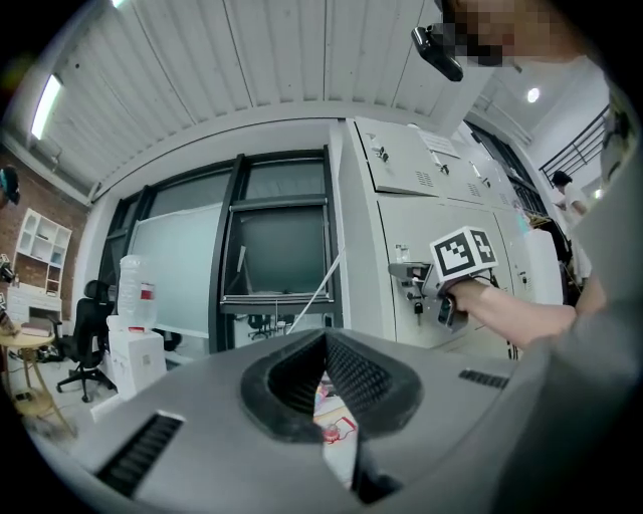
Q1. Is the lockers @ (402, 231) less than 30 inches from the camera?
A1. Yes.

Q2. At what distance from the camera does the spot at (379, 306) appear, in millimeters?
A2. ~356 millimeters.

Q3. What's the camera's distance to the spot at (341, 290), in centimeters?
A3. ~100.7 centimeters.

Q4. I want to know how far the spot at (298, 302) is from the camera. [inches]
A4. ~39.5 inches.

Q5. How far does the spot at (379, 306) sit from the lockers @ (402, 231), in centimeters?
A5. ~21.3 centimeters.

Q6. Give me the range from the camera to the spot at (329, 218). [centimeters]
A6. ~117.8 centimeters.

